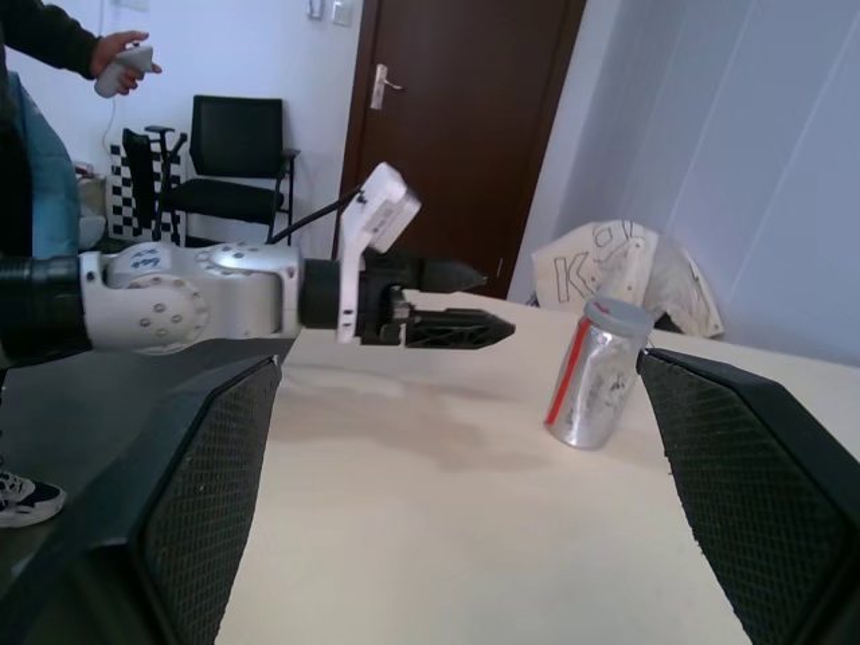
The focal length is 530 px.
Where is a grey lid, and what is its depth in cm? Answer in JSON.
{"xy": [622, 319], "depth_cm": 37.4}
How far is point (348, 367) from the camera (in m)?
0.44
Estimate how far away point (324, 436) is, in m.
0.36
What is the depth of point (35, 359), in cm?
30.2
